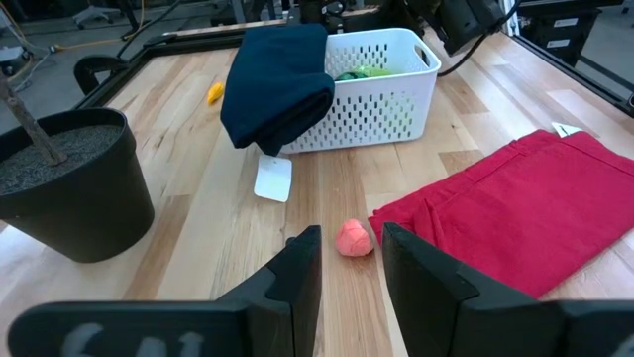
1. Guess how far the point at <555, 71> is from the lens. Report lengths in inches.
About 18.7 inches
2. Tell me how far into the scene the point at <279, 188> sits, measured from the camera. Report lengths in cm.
About 32.4 centimetres
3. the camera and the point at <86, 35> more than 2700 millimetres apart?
Yes
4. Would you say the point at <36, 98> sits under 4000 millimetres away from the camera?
Yes
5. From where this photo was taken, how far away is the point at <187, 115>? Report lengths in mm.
About 479 millimetres
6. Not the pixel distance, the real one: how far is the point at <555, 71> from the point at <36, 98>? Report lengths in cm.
About 381.8 centimetres
